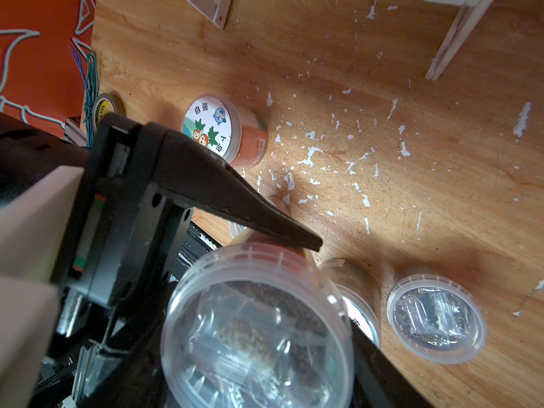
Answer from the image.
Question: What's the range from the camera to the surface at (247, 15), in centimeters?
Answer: around 32 centimeters

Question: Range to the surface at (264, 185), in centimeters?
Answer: around 34 centimeters

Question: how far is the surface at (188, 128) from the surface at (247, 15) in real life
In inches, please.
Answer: around 7 inches

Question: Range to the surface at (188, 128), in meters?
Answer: around 0.28 meters

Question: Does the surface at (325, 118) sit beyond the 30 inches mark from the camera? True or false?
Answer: false

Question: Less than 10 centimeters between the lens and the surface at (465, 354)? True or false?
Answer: false

